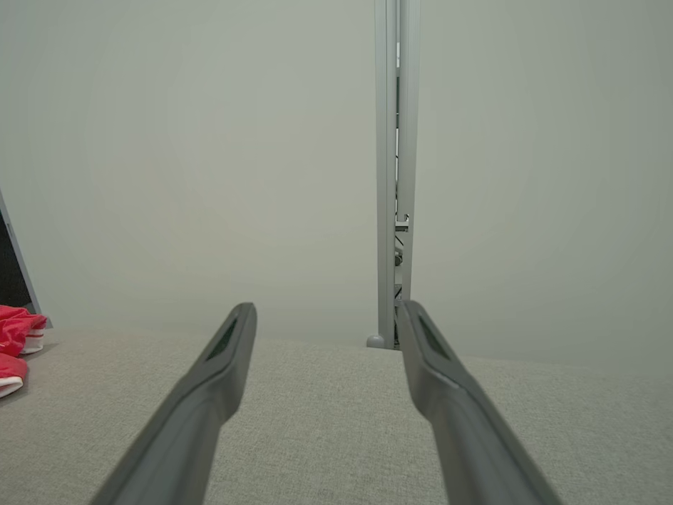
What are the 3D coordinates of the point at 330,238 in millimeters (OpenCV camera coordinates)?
(-13, -28, 725)

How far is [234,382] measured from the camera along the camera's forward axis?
7.9 centimetres

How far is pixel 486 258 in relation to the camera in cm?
67.8

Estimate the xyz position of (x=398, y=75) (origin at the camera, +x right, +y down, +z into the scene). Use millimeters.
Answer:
(107, -307, 643)

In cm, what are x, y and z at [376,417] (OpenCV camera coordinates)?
(3.8, 15.6, 32.2)

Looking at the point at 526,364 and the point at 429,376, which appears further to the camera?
the point at 526,364

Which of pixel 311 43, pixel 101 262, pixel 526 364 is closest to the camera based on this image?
pixel 526 364

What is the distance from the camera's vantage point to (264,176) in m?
0.721

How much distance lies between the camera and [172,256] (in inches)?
32.00

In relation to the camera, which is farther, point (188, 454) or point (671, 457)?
point (671, 457)

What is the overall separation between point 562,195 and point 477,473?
684mm

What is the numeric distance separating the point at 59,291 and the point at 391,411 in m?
1.002

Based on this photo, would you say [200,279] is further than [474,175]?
Yes

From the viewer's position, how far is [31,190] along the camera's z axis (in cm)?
84.6

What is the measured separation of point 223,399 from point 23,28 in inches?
41.86

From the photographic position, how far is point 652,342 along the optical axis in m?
0.645

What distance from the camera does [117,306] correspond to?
886 millimetres

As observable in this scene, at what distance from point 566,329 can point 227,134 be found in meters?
0.763

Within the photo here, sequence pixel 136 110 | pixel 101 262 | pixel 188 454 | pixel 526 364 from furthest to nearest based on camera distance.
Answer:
pixel 101 262 > pixel 136 110 > pixel 526 364 > pixel 188 454

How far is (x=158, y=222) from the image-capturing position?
2.613 ft

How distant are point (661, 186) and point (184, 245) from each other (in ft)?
2.990

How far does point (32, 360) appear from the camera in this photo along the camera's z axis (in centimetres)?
45.8

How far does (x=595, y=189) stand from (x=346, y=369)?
528mm
